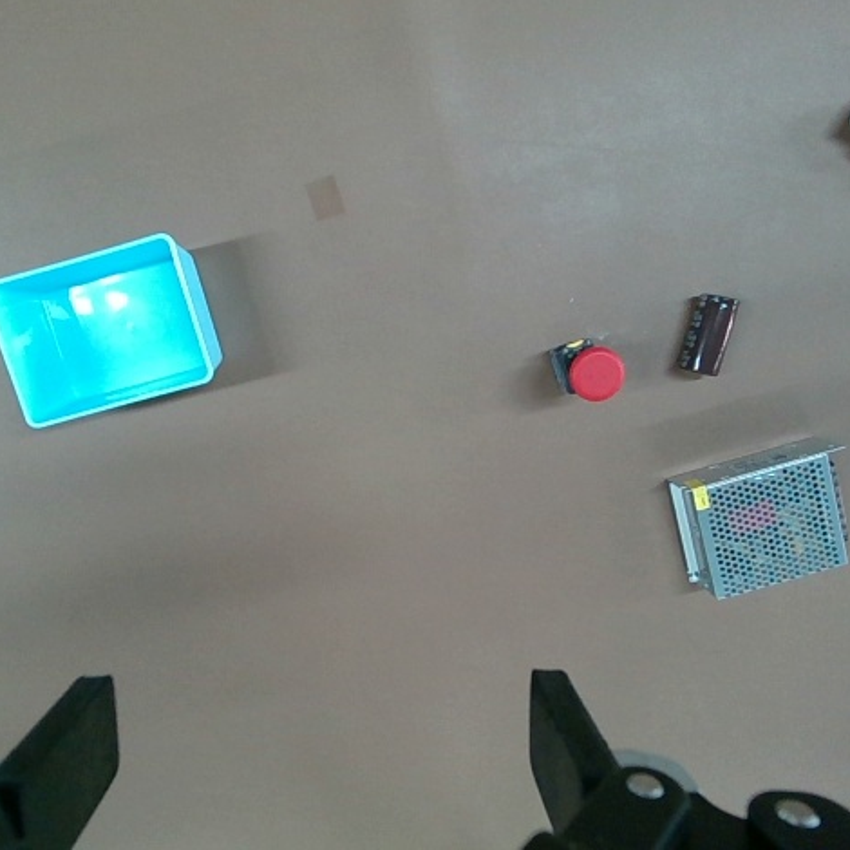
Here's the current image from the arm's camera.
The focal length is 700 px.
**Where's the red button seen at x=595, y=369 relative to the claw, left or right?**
right

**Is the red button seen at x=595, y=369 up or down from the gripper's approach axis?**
up

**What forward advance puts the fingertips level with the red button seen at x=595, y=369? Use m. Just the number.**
0.350

